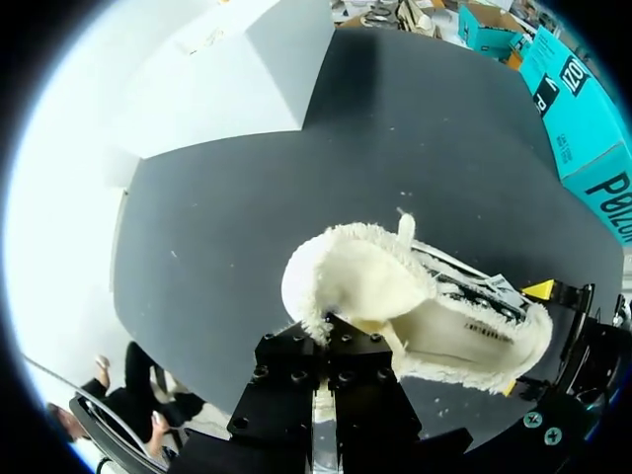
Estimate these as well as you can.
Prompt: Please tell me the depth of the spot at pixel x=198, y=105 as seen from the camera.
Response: Around 15.9cm

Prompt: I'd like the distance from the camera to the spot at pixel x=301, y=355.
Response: Around 7.4cm

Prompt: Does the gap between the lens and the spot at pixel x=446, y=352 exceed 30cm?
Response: No

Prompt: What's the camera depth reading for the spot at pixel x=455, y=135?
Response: Around 17.5cm

